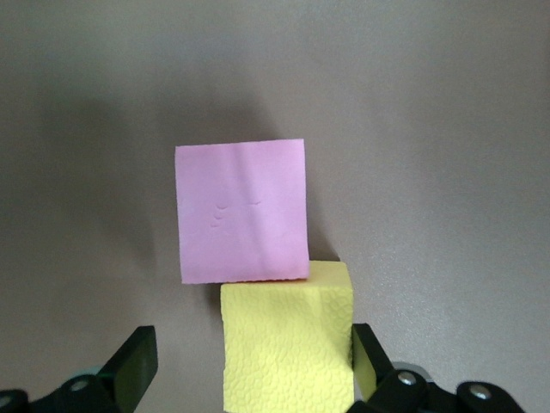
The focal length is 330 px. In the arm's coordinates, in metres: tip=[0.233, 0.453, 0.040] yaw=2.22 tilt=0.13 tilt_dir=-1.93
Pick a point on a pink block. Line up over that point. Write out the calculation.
Pink block: at (241, 212)
Spot straight below the gripper: (255, 329)
Offset right in the image ≈ -0.004 m
Offset up in the image ≈ 0.058 m
Image right, in the arm's axes = (cos(yaw), sin(yaw)) = (cos(2.22), sin(2.22)) = (-0.605, 0.797)
Image up, in the arm's axes = (-sin(yaw), cos(yaw)) = (-0.797, -0.605)
Move = offset right × image right + offset up × image up = -0.004 × (-0.605, 0.797) + 0.058 × (-0.797, -0.605) = (-0.044, -0.038) m
Goal = tip + move = (0.233, 0.453) + (-0.044, -0.038) = (0.189, 0.415) m
Length of the move = √((-0.044)² + (-0.038)²) = 0.058 m
Lined up already (within 0.02 m)? 0.058 ≥ 0.02, so no
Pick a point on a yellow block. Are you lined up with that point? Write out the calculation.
Yellow block: at (288, 344)
Spot straight below the gripper: (255, 329)
Offset right in the image ≈ 0.016 m
Offset up in the image ≈ -0.002 m
Image right, in the arm's axes = (cos(yaw), sin(yaw)) = (cos(2.22), sin(2.22)) = (-0.605, 0.797)
Image up, in the arm's axes = (-sin(yaw), cos(yaw)) = (-0.797, -0.605)
Move = offset right × image right + offset up × image up = 0.016 × (-0.605, 0.797) + (-0.002) × (-0.797, -0.605) = (-0.008, 0.014) m
Goal = tip + move = (0.233, 0.453) + (-0.008, 0.014) = (0.225, 0.467) m
Length of the move = √((-0.008)² + 0.014²) = 0.016 m
Lined up (within 0.02 m)? 0.016 < 0.02, so yes
